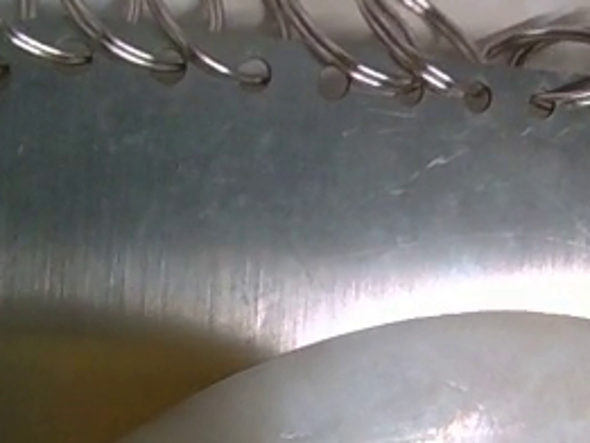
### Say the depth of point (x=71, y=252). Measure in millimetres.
101

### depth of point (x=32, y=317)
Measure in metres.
0.100

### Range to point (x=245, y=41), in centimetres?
11.2

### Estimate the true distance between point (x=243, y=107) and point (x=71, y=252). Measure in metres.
0.026

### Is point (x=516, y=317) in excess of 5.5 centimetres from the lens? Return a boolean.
True

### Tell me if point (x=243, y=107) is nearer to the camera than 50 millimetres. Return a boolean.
False

